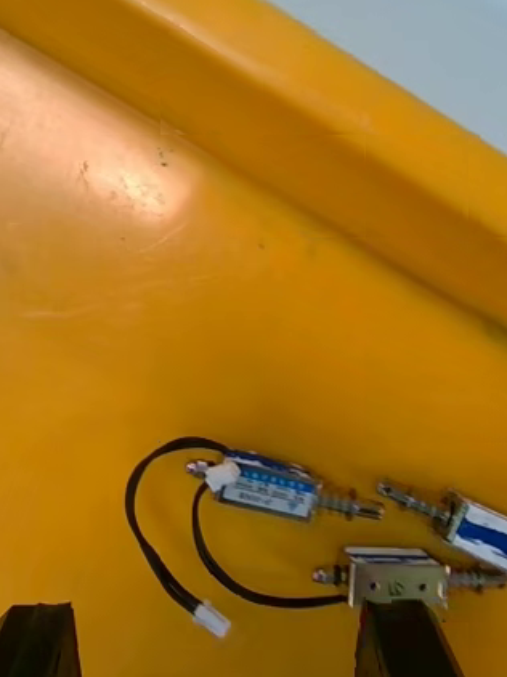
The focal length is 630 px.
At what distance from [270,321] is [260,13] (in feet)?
0.307

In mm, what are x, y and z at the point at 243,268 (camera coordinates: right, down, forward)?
(-3, -21, 193)

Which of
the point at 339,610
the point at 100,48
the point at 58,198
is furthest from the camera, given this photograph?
the point at 339,610

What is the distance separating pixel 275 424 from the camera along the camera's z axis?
0.198 meters

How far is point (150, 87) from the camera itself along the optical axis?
0.527ft

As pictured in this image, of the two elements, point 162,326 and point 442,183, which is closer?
point 442,183

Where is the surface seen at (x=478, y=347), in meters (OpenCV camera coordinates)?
(0.071, 0.003, 0.204)

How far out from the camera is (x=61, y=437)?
0.191 metres

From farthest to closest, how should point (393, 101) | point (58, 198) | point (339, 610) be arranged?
point (339, 610)
point (58, 198)
point (393, 101)

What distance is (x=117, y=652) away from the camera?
0.198 m

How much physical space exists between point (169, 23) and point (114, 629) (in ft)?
0.569

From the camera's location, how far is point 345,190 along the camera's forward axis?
15.7 centimetres

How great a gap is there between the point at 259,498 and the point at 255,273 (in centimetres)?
6.7

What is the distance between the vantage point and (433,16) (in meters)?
0.196

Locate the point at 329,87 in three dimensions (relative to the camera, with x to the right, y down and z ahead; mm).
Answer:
(15, -50, 126)

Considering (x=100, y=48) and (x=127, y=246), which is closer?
(x=100, y=48)

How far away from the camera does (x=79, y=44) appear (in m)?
0.158

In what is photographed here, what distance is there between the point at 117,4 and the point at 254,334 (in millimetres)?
101

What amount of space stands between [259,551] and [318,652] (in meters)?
0.040

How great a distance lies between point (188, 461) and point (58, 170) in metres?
0.096

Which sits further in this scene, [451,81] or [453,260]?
[451,81]

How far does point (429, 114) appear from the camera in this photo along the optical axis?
12.9cm

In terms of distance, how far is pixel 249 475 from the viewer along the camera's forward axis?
0.185 m
